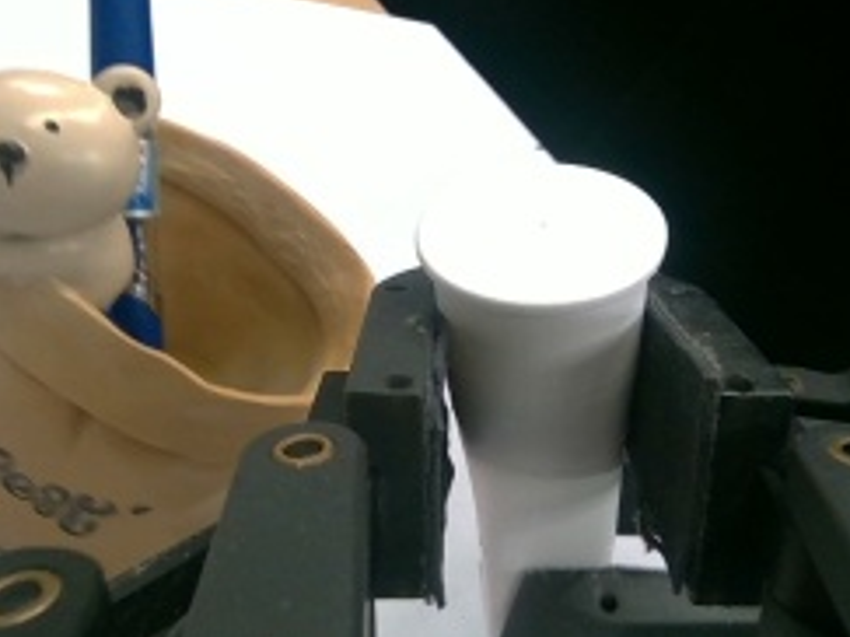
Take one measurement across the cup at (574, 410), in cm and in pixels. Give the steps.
True span ~ 5.5 cm
Edges: (528, 164), (603, 563)
Apparent span = sqrt((603 - 528)**2 + (563 - 164)**2) = 406 px
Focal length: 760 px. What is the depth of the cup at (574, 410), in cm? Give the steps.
Distance = focal length * true span / apparent span = 760 * 5.5 / 406 = 10.3 cm
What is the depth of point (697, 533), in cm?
8.1
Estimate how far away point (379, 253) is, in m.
0.325
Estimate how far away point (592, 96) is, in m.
1.138
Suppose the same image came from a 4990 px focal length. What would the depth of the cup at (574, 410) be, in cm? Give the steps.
Distance = focal length * true span / apparent span = 4990 * 5.5 / 406 = 67.6 cm
